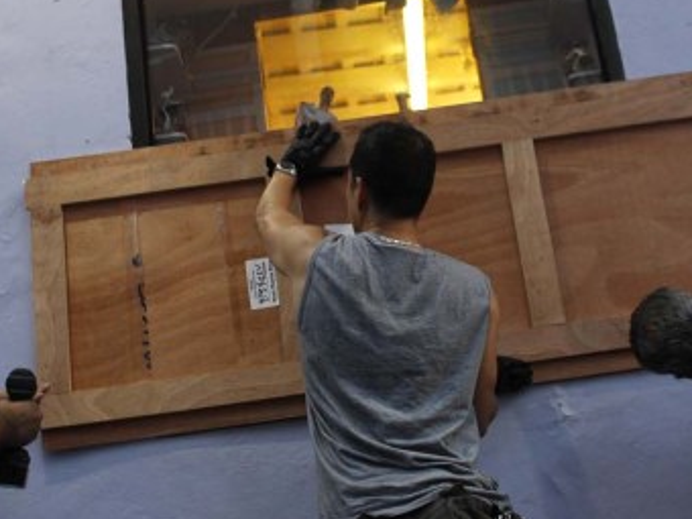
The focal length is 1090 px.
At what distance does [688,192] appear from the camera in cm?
303

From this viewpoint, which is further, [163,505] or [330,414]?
[163,505]

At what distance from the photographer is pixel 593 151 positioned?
3.07 m

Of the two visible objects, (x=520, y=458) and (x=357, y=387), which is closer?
(x=357, y=387)

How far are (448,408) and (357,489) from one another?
0.84 feet

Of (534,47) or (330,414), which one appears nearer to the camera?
(330,414)

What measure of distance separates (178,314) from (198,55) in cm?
85

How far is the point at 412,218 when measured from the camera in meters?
2.50

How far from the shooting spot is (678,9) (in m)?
3.18

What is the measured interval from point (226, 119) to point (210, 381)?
32.3 inches

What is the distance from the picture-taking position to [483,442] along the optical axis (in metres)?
2.92

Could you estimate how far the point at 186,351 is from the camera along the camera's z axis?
3.03 m

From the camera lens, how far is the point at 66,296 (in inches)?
121

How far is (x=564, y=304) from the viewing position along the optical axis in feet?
9.79

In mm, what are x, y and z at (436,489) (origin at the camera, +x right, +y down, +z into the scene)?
(182, 460, 2204)

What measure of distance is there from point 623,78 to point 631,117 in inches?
5.8

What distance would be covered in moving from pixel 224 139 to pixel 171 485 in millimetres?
965

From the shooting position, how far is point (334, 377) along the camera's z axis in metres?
2.33

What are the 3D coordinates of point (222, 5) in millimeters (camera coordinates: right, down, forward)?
(-388, -804, 3442)

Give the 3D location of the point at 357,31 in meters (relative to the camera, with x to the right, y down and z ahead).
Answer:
(0.04, -0.72, 3.42)

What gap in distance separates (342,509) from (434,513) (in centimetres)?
20
